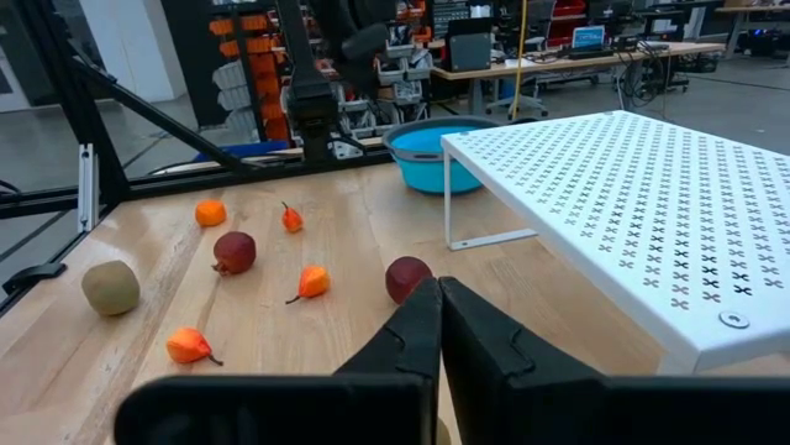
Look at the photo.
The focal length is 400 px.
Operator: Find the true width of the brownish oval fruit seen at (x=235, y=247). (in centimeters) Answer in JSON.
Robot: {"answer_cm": 4.6}
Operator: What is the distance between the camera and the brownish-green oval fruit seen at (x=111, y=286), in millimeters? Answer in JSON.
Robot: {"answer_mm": 405}
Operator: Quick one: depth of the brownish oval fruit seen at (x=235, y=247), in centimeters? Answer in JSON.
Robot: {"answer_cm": 45.9}
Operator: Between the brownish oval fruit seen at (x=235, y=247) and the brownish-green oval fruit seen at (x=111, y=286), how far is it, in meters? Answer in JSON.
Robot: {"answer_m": 0.123}
